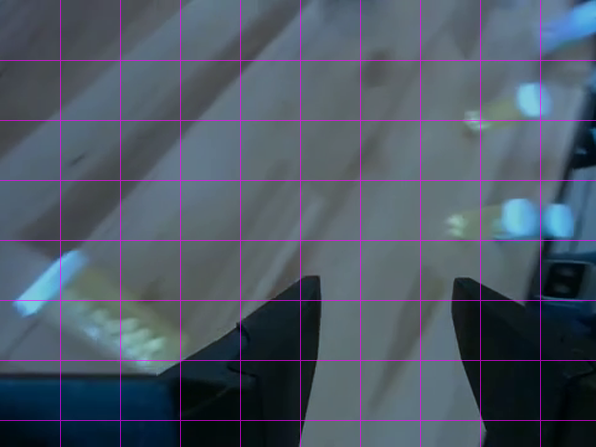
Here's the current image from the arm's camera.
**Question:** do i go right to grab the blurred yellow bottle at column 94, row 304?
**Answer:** no

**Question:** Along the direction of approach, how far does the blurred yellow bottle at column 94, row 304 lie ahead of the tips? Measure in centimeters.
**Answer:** 6.6 centimetres

